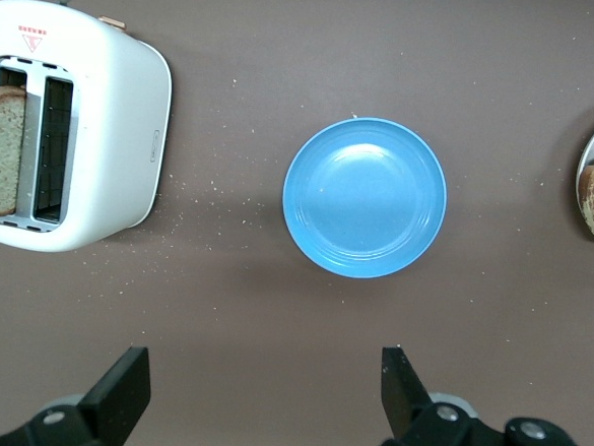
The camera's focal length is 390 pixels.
> The toaster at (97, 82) closer than 410 mm to the fingertips?
yes
> gripper pushed 100 mm where it points... still short of the blue plate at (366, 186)?
yes
> how far is the blue plate off the gripper centerline, left or right?
right 103 mm
> Vertical offset of the blue plate w.r.t. gripper axis, tool frame.
up 58 mm
